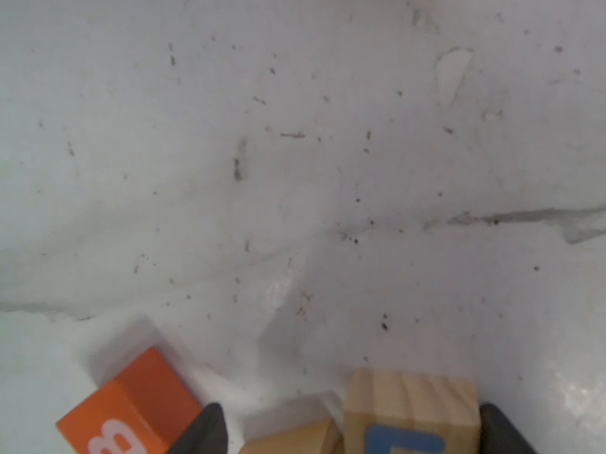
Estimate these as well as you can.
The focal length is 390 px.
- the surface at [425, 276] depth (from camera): 8.9 cm
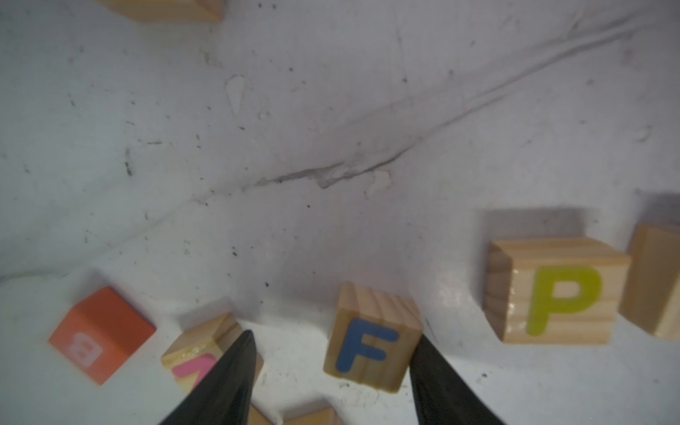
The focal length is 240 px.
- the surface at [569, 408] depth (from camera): 9.9 cm
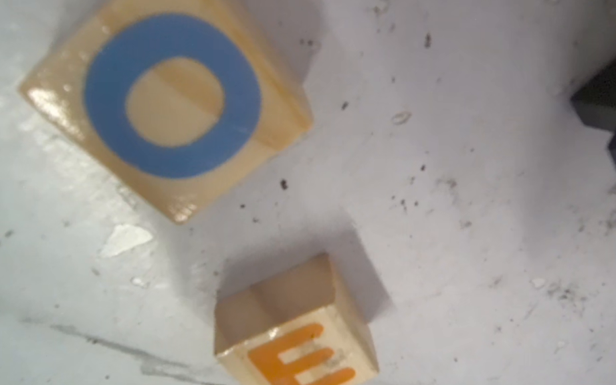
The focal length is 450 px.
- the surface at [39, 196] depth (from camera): 8.9 cm
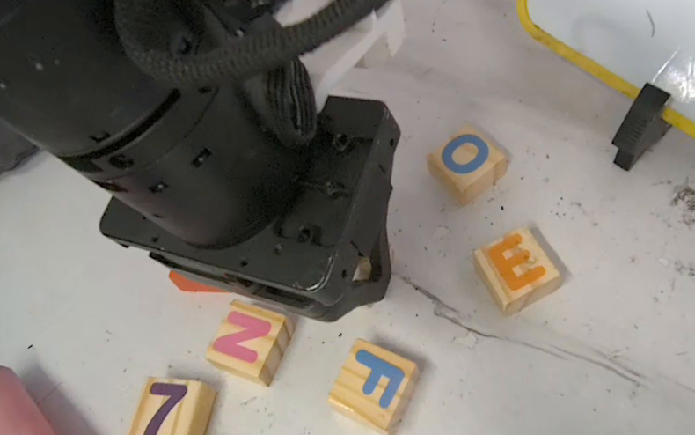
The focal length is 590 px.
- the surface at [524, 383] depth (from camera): 25.0 cm
